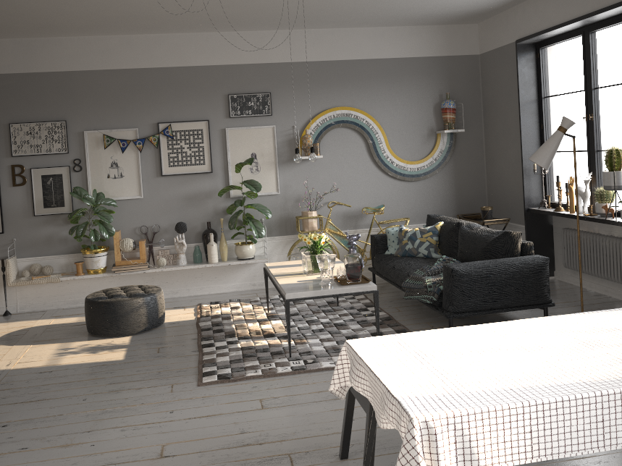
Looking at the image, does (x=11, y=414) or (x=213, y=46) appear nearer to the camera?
(x=11, y=414)

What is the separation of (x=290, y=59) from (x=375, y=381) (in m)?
5.72

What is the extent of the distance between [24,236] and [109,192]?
3.37ft

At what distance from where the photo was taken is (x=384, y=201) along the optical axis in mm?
7742

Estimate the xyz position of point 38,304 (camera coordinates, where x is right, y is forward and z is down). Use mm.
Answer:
(-3017, 7133, 792)

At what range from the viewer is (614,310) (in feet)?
9.39

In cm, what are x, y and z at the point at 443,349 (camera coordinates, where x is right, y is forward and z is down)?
(50, 247, 44)

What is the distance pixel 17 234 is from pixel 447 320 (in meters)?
4.67

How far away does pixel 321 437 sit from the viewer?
142 inches

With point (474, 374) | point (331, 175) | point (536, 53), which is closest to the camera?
point (474, 374)

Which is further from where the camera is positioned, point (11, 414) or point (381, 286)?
point (381, 286)

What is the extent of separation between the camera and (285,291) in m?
4.93

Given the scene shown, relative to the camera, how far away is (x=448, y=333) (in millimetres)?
2675

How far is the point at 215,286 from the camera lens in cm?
748

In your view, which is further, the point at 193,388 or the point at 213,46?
the point at 213,46

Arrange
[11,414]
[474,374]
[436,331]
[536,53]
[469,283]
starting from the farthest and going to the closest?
[536,53]
[469,283]
[11,414]
[436,331]
[474,374]

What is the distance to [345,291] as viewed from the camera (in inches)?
195

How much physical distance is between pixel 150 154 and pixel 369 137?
2556mm

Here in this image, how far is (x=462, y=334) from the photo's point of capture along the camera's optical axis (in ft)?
8.67

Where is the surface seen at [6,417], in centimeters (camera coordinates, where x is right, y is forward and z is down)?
(-193, 415, 117)

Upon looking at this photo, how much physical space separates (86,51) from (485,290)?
4.92 m

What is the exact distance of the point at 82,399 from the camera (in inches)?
173

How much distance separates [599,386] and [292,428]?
6.81 ft
